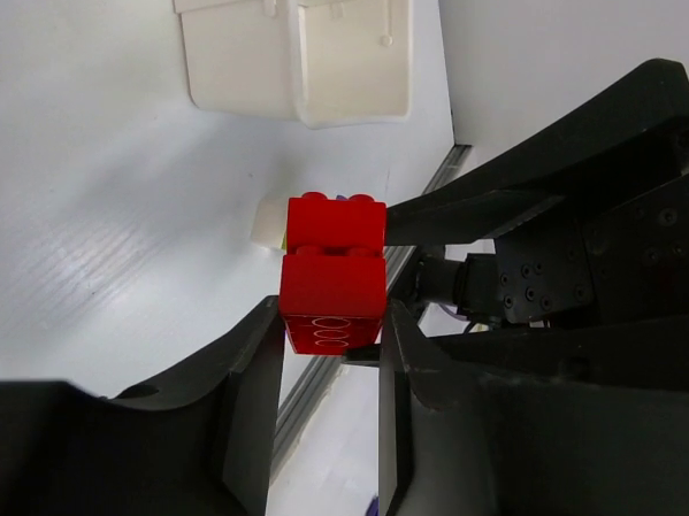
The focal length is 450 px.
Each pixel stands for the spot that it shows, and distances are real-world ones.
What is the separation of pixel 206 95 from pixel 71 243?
11.4 centimetres

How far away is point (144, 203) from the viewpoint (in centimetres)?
26.5

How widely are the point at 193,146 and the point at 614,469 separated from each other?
0.296m

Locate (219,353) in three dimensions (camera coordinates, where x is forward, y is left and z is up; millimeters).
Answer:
(96, 27, -20)

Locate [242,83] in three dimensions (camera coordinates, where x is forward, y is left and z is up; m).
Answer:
(0.250, 0.057, 0.097)

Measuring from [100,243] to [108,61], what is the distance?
0.096 meters

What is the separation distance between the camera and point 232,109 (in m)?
0.267

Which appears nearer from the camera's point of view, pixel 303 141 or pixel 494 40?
pixel 303 141

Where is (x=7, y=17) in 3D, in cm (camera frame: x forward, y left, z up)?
(19.7, 14.8, 10.6)

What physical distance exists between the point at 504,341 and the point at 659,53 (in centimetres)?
62.6

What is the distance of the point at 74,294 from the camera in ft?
0.774

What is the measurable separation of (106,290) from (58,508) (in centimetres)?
23.5

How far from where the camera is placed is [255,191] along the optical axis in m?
0.344

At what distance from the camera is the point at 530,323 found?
18.9 cm

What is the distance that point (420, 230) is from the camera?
0.179m

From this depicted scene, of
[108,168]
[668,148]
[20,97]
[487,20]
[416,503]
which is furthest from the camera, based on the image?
[487,20]

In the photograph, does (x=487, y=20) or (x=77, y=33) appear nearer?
(x=77, y=33)

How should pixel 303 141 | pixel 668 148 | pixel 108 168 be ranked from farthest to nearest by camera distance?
1. pixel 303 141
2. pixel 108 168
3. pixel 668 148

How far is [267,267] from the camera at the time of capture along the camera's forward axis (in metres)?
0.368

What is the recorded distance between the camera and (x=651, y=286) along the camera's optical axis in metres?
0.138

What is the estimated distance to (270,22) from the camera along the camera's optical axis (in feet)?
0.734

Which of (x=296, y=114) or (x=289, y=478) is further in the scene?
(x=289, y=478)

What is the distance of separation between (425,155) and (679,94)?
0.505 meters
